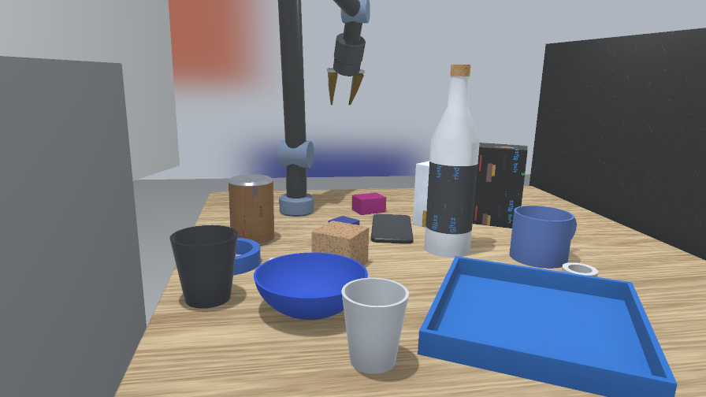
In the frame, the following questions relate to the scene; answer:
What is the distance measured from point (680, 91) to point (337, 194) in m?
0.710

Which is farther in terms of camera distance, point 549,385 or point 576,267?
point 576,267

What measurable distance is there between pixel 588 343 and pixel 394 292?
0.227 m

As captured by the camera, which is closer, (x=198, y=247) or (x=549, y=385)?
(x=549, y=385)

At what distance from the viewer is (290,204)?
0.970 metres

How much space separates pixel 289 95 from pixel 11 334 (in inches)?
22.55

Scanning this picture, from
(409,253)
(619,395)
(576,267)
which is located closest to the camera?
(619,395)

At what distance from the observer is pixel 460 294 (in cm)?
63.8

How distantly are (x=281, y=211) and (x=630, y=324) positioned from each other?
2.112 ft

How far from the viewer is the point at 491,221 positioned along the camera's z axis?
94.3 centimetres

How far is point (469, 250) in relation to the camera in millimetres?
792

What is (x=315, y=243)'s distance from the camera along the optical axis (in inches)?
27.86

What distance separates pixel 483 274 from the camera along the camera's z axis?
692mm

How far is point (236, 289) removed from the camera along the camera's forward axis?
646 mm

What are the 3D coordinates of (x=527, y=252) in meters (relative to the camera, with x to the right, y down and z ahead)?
(0.271, 0.084, 0.748)

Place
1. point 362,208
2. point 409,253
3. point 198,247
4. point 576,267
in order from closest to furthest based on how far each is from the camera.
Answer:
point 198,247, point 576,267, point 409,253, point 362,208

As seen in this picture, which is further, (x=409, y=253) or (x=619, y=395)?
(x=409, y=253)

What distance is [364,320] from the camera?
17.68 inches

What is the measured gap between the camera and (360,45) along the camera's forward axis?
117.1 cm

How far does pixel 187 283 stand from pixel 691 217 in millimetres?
810

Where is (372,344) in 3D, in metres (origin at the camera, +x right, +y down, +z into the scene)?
(0.018, 0.139, 0.457)

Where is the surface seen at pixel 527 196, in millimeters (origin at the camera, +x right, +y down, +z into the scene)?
(432, -5, 1189)

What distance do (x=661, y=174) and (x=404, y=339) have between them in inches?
25.21
